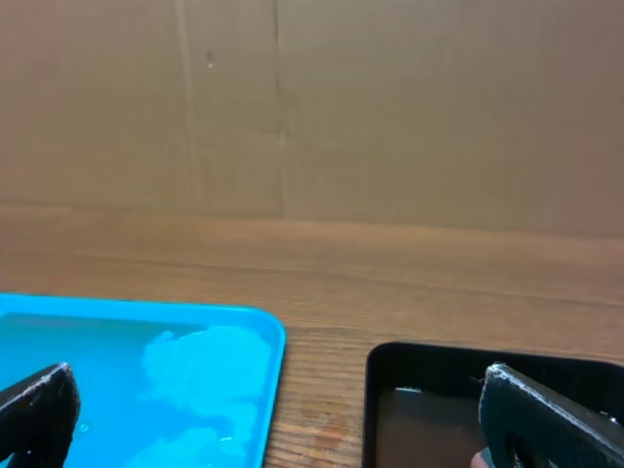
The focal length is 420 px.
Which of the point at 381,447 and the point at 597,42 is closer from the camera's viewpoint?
the point at 381,447

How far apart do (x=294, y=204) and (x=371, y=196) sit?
0.115m

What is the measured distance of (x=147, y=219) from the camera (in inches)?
25.95

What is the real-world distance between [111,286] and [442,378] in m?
0.369

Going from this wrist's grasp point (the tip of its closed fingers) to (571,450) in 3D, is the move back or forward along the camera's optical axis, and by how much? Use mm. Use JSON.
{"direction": "back", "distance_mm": 23}

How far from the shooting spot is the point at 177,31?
22.18 inches

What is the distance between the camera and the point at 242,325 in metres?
0.406

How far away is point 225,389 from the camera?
335 millimetres

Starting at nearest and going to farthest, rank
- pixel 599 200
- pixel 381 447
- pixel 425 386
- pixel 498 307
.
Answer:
1. pixel 381 447
2. pixel 425 386
3. pixel 498 307
4. pixel 599 200

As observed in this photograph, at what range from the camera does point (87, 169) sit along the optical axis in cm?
67.9

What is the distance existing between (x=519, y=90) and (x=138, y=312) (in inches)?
20.09

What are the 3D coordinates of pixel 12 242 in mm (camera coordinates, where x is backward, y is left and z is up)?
(-583, 441, -12)

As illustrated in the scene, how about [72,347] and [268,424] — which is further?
[72,347]

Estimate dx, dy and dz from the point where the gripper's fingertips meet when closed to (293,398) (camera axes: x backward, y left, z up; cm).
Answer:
(-23.6, 0.7, -9.5)

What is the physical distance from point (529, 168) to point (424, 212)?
0.141 m

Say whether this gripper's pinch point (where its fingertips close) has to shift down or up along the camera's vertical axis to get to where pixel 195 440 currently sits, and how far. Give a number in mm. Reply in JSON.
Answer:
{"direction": "down", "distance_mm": 111}

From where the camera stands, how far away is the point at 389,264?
0.524 m

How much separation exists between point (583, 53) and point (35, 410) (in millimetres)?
610

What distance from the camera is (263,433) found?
28.7 cm

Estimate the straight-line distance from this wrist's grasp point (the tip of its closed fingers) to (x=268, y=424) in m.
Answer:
0.223

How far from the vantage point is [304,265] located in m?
0.521

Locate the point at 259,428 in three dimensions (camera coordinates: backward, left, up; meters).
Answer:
(-0.301, 0.038, -0.140)

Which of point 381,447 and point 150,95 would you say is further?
point 150,95

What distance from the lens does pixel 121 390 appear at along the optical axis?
0.331m

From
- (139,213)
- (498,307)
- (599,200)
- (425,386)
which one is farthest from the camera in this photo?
(139,213)

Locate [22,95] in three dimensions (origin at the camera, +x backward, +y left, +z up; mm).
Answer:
(-642, 470, 225)

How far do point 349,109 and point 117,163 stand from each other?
38.2cm
